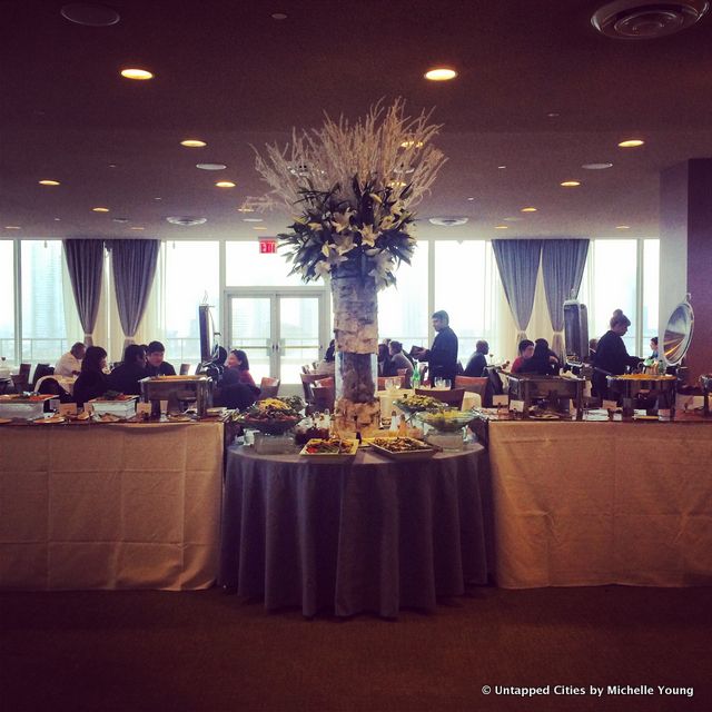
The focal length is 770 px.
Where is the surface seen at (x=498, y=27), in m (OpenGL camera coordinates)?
(0.65, 1.50, -3.53)

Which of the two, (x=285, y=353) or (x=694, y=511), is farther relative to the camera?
(x=285, y=353)

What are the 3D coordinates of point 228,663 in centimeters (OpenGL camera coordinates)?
(-50, -122, -306)

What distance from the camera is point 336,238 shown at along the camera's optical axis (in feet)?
11.9

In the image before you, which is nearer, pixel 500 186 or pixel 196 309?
pixel 500 186

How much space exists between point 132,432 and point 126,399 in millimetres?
410

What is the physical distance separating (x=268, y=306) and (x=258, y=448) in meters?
9.76

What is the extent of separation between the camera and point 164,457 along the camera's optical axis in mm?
3936

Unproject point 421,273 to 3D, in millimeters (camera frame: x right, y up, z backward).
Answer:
(1142, 1454, -13547)

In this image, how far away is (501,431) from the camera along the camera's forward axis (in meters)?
3.93

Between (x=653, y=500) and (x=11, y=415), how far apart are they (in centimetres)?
343

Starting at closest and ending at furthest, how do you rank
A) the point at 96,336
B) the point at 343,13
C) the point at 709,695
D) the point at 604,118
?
the point at 709,695
the point at 343,13
the point at 604,118
the point at 96,336

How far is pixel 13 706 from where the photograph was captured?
271 centimetres

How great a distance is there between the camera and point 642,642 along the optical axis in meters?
3.23

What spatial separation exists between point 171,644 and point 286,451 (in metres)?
0.99

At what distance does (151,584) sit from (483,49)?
315 cm

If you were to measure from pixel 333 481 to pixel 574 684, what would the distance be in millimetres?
1285

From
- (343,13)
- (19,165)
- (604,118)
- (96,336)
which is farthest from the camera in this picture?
(96,336)

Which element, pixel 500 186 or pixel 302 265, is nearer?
pixel 302 265

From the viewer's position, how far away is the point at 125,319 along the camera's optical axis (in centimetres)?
1312

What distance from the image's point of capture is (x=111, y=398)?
435 centimetres

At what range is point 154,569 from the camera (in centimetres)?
393

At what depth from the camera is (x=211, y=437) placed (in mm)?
3924
